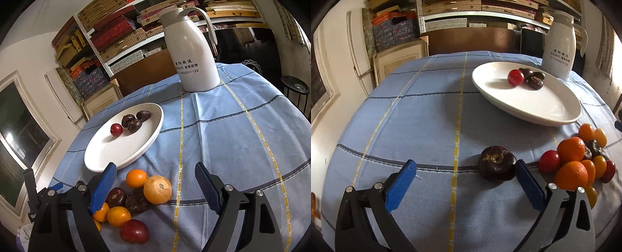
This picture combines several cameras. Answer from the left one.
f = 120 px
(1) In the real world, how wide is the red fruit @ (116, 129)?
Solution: about 1.5 in
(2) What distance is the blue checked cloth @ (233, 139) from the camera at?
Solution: about 7.0 in
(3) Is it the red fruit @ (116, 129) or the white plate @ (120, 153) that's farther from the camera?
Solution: the red fruit
